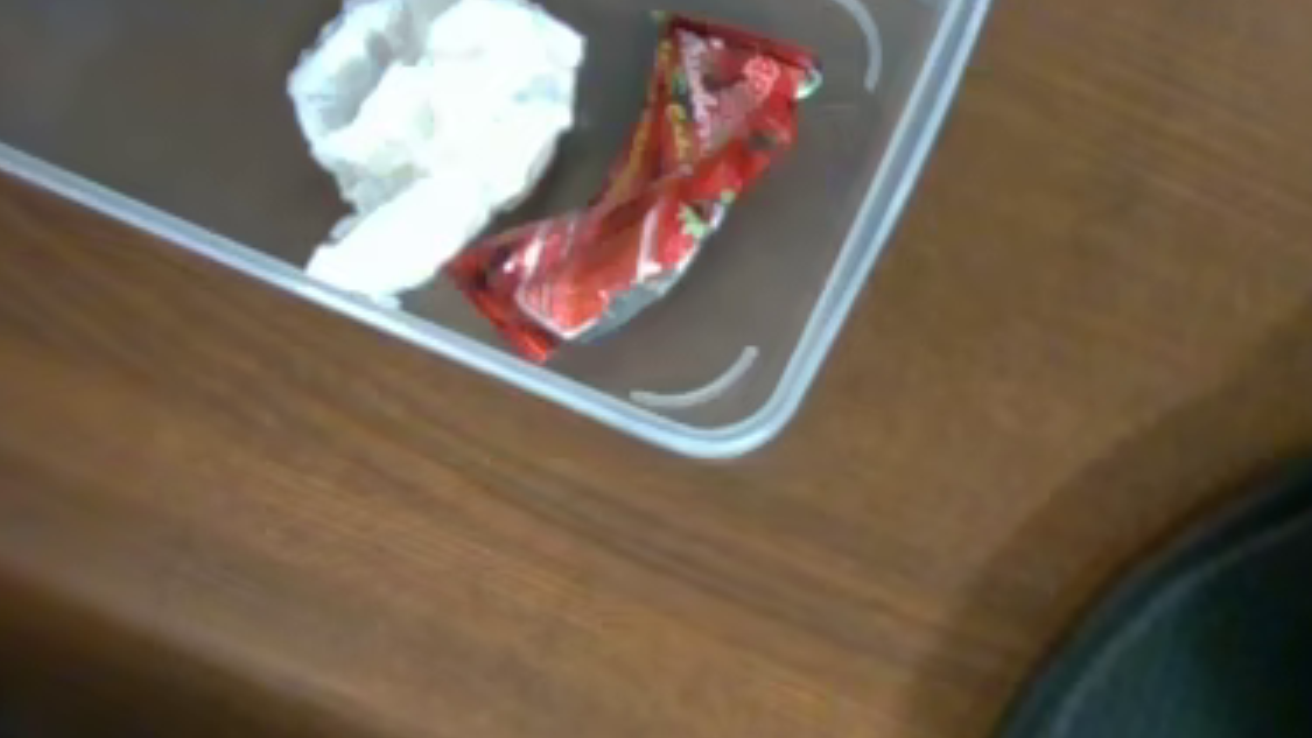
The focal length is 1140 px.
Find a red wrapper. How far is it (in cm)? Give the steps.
Location: (565, 274)
Opposite edges: (504, 338), (768, 44)
Size in pixels = √((768 - 504)² + (338 - 44)²) = 395 px
Actual size ≈ 10.9 cm
Depth = focal length × actual size / size in pixels = 1140 × 10.9 / 395 = 31.5 cm
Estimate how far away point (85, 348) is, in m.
0.323
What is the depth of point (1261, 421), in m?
0.339
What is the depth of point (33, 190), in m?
0.330
